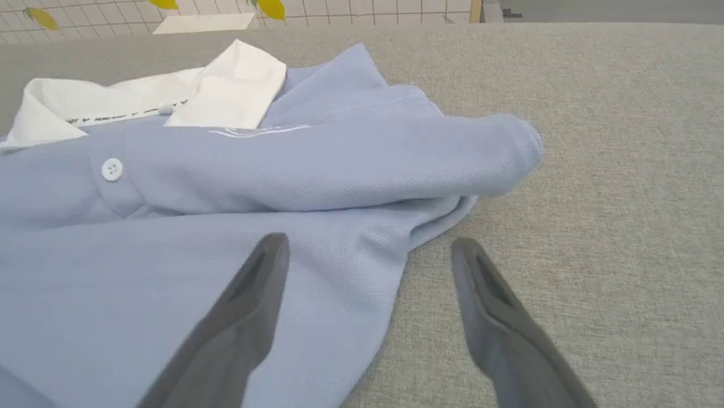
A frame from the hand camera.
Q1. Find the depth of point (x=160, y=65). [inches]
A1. 14.3 in

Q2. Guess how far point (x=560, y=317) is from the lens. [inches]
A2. 7.3 in

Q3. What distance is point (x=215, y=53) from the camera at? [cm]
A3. 37.0 cm

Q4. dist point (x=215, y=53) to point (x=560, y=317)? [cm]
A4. 34.4 cm

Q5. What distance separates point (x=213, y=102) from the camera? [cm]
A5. 27.7 cm

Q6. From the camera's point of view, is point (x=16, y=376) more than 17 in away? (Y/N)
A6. N

